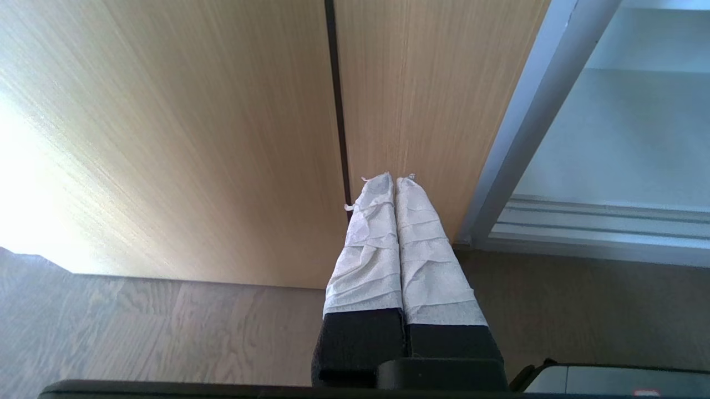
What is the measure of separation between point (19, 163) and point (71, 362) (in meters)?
0.458

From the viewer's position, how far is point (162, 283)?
789 mm

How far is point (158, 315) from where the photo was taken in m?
0.752

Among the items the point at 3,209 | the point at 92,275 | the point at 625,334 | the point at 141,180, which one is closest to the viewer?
the point at 141,180

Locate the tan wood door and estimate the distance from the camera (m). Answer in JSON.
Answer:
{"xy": [221, 111], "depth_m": 0.359}

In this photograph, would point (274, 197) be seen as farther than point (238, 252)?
No

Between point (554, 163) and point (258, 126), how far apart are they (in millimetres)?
745

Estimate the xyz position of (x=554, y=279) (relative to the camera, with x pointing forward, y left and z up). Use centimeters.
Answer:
(77.0, -42.3, -15.7)

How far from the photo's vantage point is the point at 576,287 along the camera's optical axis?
0.759 metres

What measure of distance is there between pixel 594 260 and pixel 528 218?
18.0 cm

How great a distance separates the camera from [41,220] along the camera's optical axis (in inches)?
23.44

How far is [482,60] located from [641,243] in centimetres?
68.5

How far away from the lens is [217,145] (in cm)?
40.2

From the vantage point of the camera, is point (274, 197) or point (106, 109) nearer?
point (106, 109)

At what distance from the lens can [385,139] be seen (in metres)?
0.375

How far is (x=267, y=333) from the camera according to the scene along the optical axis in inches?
28.64

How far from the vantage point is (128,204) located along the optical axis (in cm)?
52.6

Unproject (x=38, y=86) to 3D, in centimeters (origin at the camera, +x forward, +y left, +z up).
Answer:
(34.9, 31.3, 11.8)
